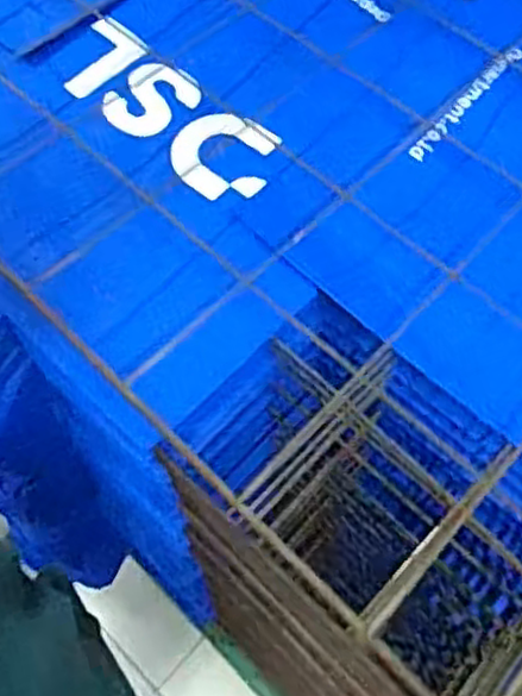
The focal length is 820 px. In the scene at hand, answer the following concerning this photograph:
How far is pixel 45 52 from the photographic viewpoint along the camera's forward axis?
0.731m

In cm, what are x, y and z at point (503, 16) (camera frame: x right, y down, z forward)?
(22.2, -30.3, 71.5)

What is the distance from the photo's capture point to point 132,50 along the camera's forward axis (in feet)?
2.425

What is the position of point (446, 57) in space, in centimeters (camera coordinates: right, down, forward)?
(16.7, -26.1, 70.9)

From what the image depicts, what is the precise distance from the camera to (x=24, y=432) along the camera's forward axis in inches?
29.28

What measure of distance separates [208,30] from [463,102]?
0.809ft

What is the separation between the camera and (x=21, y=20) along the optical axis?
753 millimetres

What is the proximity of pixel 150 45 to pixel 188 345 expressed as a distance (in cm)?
31.1

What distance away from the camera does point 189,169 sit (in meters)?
0.648

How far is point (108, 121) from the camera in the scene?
701 millimetres

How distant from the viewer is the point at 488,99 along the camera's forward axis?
2.272 feet

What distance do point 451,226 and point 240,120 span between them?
0.199 m

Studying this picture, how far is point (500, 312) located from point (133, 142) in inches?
13.15

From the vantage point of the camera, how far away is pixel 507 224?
0.629 meters

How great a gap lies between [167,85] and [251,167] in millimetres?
118

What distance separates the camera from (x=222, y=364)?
0.618 m

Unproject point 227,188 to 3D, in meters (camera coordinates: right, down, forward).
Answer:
(-0.028, -0.133, 0.667)
